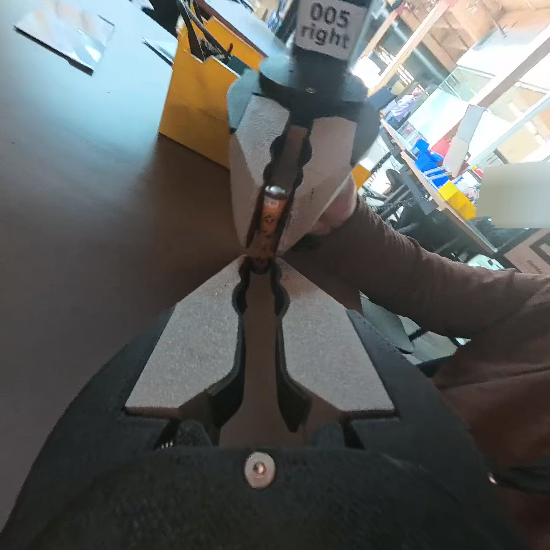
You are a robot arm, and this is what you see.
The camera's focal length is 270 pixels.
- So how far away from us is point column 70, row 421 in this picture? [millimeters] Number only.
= 58
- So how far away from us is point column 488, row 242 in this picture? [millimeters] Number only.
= 2163
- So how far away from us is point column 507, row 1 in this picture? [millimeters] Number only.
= 4809
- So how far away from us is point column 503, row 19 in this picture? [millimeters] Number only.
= 4964
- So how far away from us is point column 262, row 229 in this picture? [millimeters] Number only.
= 119
